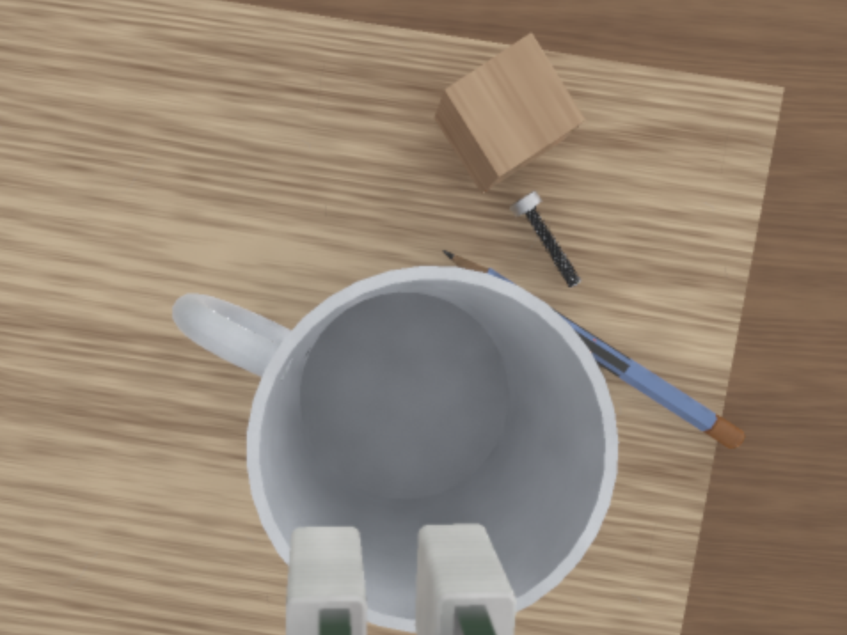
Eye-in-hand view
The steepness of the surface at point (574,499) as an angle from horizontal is 90°.
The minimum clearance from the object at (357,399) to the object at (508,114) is 4.1 cm.
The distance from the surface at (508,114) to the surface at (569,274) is 6.5 cm.
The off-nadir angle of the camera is 5°.
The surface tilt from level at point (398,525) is 90°.
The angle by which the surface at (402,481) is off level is 0°.
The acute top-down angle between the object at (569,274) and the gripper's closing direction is 57°.
